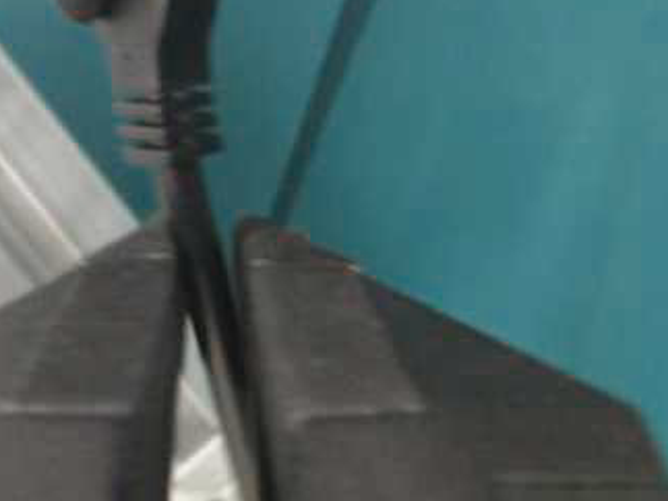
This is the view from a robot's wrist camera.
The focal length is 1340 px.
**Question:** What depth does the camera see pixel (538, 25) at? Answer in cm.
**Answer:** It's roughly 27.1 centimeters from the lens.

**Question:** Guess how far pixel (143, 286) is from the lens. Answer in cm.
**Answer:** About 12.0 centimeters from the camera.

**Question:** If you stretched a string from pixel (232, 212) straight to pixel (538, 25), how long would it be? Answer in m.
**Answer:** Looks like 0.074 meters.

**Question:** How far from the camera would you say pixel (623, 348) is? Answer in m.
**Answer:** Its depth is about 0.287 meters.

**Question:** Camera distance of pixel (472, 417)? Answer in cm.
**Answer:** Depth: 8.8 centimeters.

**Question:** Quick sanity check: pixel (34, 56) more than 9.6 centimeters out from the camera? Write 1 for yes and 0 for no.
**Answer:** 1

